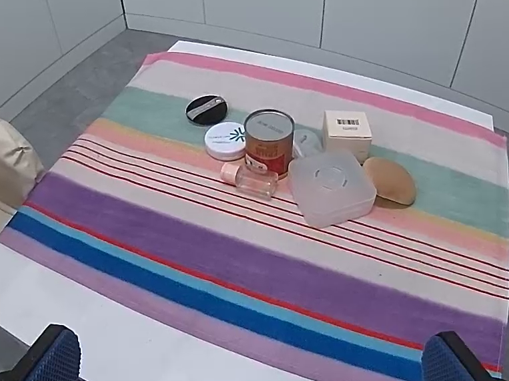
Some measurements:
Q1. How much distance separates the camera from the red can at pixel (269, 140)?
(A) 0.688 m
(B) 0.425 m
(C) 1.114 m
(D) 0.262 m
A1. B

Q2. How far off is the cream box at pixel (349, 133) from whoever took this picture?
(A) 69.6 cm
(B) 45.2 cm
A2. B

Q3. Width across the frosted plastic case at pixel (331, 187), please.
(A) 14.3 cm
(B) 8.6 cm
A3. B

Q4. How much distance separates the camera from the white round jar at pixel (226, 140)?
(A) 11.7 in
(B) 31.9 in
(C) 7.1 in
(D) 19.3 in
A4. D

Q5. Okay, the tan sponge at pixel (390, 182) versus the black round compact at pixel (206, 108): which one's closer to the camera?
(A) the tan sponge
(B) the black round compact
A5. A

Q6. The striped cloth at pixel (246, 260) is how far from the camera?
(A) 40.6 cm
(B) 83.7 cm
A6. A

